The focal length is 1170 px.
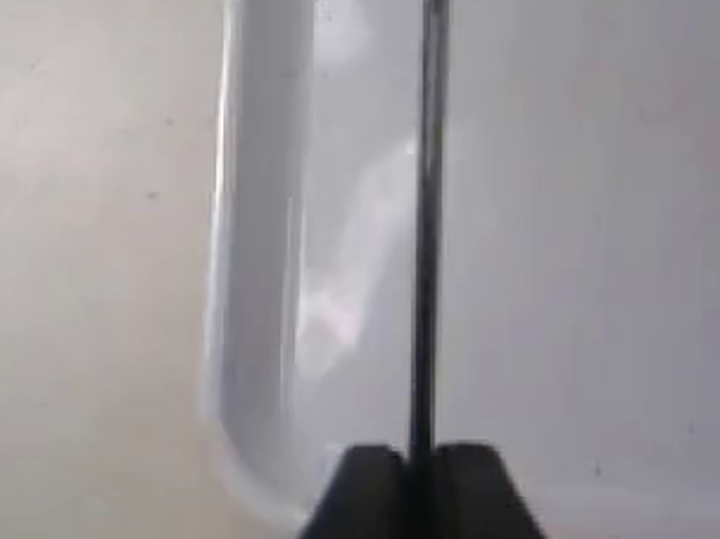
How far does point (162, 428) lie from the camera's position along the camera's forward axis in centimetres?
28.8

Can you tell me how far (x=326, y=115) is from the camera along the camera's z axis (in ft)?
0.897

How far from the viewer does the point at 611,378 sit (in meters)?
0.238

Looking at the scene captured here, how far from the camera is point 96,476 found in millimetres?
296

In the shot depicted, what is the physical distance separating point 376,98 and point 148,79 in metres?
0.066

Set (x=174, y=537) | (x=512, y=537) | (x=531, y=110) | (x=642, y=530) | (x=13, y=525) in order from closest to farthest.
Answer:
(x=512, y=537), (x=642, y=530), (x=531, y=110), (x=174, y=537), (x=13, y=525)

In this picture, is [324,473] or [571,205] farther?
[324,473]

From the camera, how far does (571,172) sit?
0.244 meters

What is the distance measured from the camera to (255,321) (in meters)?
0.273

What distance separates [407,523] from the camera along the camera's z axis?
0.329ft

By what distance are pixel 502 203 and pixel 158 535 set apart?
11.6 cm

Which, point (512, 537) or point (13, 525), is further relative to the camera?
point (13, 525)

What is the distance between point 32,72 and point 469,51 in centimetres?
12.5

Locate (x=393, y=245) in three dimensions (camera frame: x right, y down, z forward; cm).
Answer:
(0.8, -0.5, 26.3)

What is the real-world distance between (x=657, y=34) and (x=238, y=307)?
4.41 inches

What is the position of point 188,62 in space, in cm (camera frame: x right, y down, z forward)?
(-4.3, -5.2, 29.3)

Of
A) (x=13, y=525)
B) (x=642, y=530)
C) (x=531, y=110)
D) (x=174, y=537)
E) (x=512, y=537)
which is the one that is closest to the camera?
(x=512, y=537)

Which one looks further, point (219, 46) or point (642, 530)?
point (219, 46)

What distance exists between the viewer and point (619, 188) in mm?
239

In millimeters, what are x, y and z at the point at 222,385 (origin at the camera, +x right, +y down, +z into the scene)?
(-31, 27, 272)

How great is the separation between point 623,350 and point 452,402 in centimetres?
3.9

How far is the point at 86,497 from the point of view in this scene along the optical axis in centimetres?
29.6

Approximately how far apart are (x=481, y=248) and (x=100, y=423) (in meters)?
0.109
